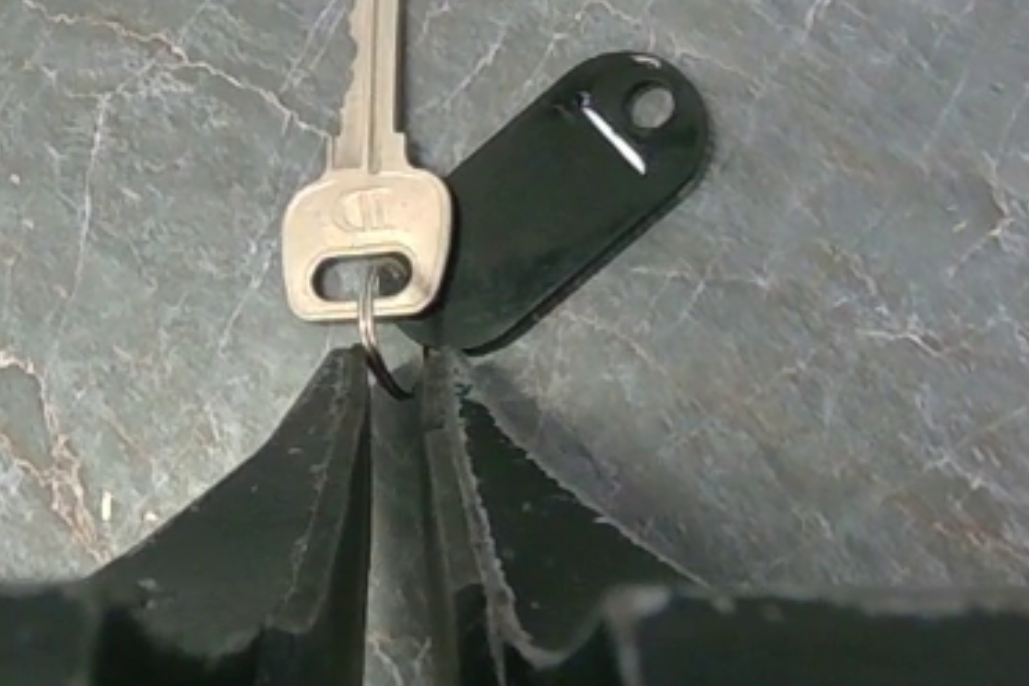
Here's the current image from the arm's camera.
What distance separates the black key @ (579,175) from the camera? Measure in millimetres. The camera is separated from the black key @ (579,175) by 153 millimetres.
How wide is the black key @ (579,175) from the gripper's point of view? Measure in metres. From the image, the width of the black key @ (579,175) is estimated at 0.022 metres.
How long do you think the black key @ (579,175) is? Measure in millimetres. In the real world, the longest dimension of the black key @ (579,175) is about 49 millimetres.
